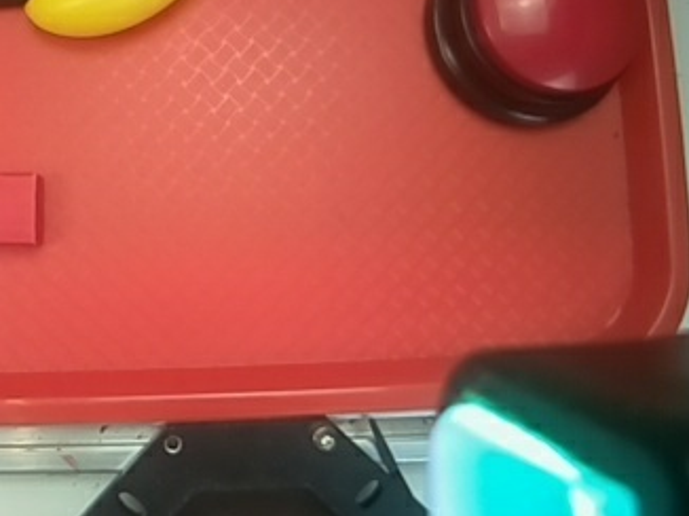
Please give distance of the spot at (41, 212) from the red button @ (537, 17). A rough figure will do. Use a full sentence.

The distance from the spot at (41, 212) to the red button @ (537, 17) is 22 centimeters.

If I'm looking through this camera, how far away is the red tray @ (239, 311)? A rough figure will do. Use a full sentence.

The red tray @ (239, 311) has a depth from the camera of 29 centimeters.

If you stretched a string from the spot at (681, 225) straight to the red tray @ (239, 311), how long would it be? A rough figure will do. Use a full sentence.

The spot at (681, 225) and the red tray @ (239, 311) sit about 19 centimeters from each other.

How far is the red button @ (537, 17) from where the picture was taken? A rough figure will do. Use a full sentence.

The red button @ (537, 17) sits 29 centimeters from the camera.

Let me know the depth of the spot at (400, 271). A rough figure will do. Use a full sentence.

The spot at (400, 271) appears at a camera distance of 31 centimeters.

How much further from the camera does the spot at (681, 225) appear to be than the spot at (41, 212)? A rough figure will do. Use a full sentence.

The range offset of the spot at (681, 225) beyond the spot at (41, 212) is 5 centimeters.

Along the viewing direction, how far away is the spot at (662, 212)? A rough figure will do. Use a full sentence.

The spot at (662, 212) sits 32 centimeters from the camera.

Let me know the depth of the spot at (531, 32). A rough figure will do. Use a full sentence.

Measured from the camera, the spot at (531, 32) is 29 centimeters away.

